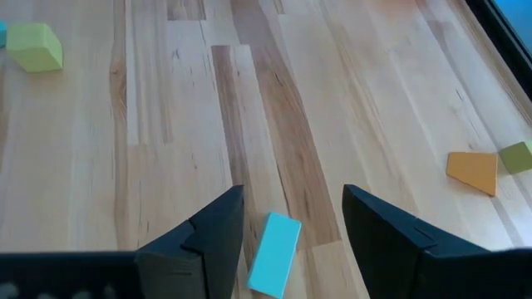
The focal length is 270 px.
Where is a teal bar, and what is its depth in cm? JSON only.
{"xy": [274, 243], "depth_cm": 21.6}
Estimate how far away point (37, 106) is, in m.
0.24
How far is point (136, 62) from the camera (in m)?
0.28
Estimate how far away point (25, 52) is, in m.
0.23
